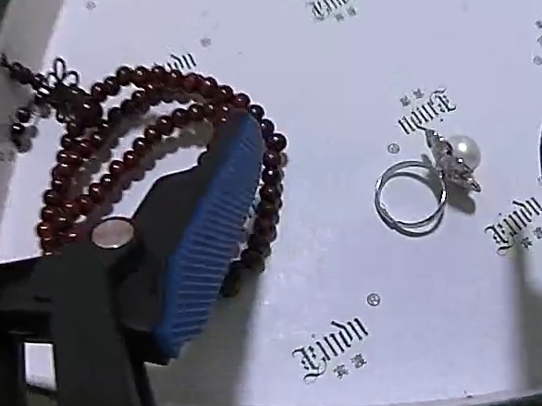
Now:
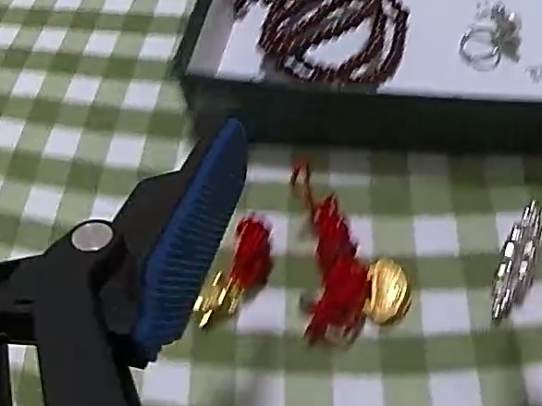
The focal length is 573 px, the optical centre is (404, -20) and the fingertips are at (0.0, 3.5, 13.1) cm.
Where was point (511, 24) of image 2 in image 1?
[458, 154]
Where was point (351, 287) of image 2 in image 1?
out of view
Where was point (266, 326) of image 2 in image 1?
out of view
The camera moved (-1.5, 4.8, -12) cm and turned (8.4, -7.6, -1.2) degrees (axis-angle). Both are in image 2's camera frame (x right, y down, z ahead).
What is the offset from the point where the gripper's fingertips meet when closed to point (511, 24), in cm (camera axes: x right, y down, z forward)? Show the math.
Match in image 1: (458, 154)
Lens distortion: small
Corrected for the turn = (458, 154) rotated by (-8.4, 7.6, 1.2) degrees = (537, 258)
Parallax in y = 258 - 24 = 234 px
Pixels from centre = 258 - (-20) = 278 px
Depth = (focal length * move down - pixels from centre * move ahead) / parallax = (573 * 4.8 - 278 * (-12)) / 234 = (2750.4 - (-3336)) / 234 = 6086.4 / 234 = 26.0 cm
Right of the camera = (x - centre x) * depth / focal length = (511 - 404) * 26.0 / 573 = 4.9 cm
Down from the camera = (y - centre y) * depth / focal length = (24 - (-20)) * 26.0 / 573 = 2.0 cm
From the fingertips = (right, down, depth) - fingertips = (4.9, 2.0, 26.0) - (0.0, 3.5, 13.1) = (4.9, -1.5, 12.9) cm
Would closing now pinch that exact spot? no
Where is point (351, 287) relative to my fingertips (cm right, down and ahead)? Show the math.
Match in image 1: out of view, so can't triangulate
Depth ~ 15.6 cm
Right of the camera ~ -1.6 cm
Down from the camera ~ 9.3 cm
From the fingertips = (right, down, depth) - fingertips = (-1.6, 9.3, 15.6) - (0.0, 3.5, 13.1) = (-1.6, 5.8, 2.5) cm
Would closing now pinch that exact spot? no
